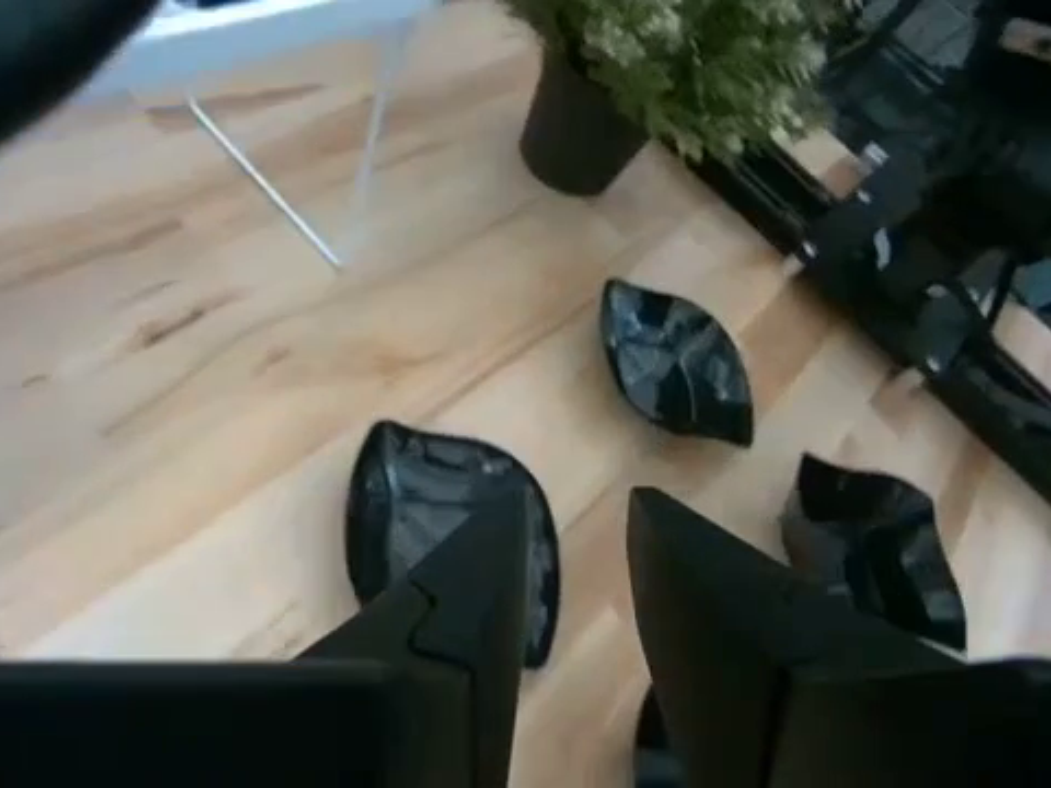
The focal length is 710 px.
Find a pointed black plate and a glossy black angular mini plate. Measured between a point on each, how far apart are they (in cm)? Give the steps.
Pointed black plate: pixel (671, 351), depth ≈ 36.6 cm
Glossy black angular mini plate: pixel (859, 532), depth ≈ 34.6 cm
Difference in the image plane ≈ 12.6 cm
Depth difference = 36.6 − 34.6 = 2.0 cm
Distance = √(difference in the image plane² + depth difference²) = √(12.6² + 2.0²) = 12.8 cm
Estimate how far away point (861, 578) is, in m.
0.34
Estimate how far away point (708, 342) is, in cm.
37.6
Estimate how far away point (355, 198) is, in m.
0.38
